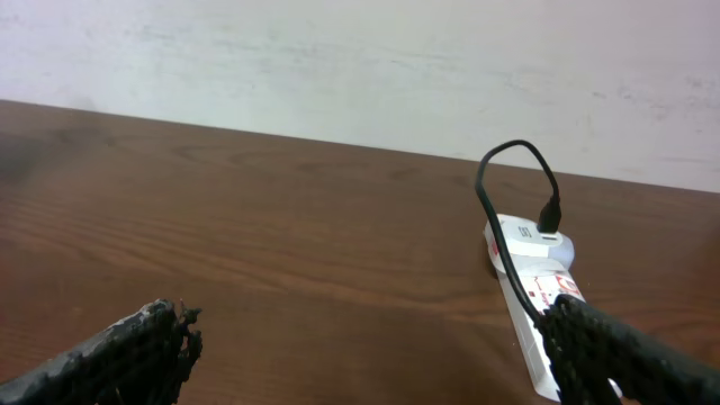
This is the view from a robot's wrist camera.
Tell me which of pixel (558, 73) and pixel (82, 366) sits nearer to the lens. Tell me briefly.
Pixel (82, 366), it seems.
Could you estimate how far pixel (108, 146) is from the camera? (in inches) Tell me briefly.
Around 21.7 inches.
How far is pixel (273, 144) from me, looking through this camera? (in inches) Tell me briefly.
Pixel (273, 144) sits about 23.4 inches away.
Estimate how far from the lens pixel (293, 69) is. (in inches) Tell me briefly.
21.9 inches or so.
Estimate the camera's range to pixel (136, 214). (in inches) Tell me briefly.
The depth is 16.1 inches.
distance camera pixel (268, 259)
(in inches) Tell me briefly.
Around 14.1 inches.
For the log: distance between pixel (136, 214) and pixel (273, 144)? (in inches) Tell me briefly.
roughly 9.5 inches
Could you work out the distance between pixel (108, 146) and pixel (293, 69)? (in inches) Tell me briefly.
My estimate is 12.0 inches.
